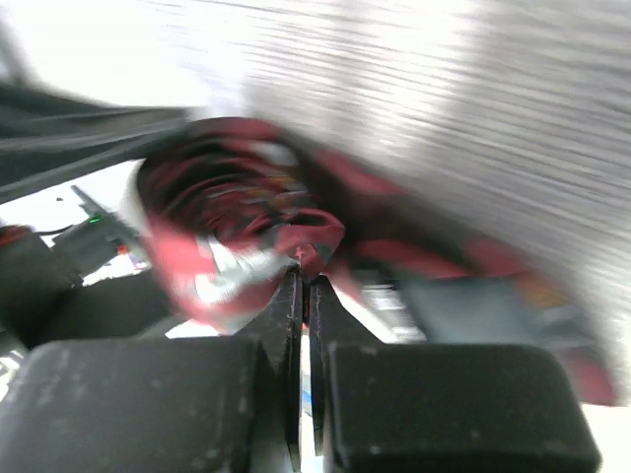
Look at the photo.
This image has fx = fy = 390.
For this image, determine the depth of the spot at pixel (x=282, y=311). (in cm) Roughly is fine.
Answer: 10 cm.
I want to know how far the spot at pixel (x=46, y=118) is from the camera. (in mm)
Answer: About 127 mm.
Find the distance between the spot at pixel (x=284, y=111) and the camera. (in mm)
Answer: It's about 136 mm away.
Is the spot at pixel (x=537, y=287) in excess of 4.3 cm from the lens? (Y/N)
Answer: Y
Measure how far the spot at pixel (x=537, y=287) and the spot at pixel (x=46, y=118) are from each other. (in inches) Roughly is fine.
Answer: 6 in
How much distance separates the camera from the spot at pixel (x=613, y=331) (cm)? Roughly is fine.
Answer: It's roughly 10 cm from the lens.
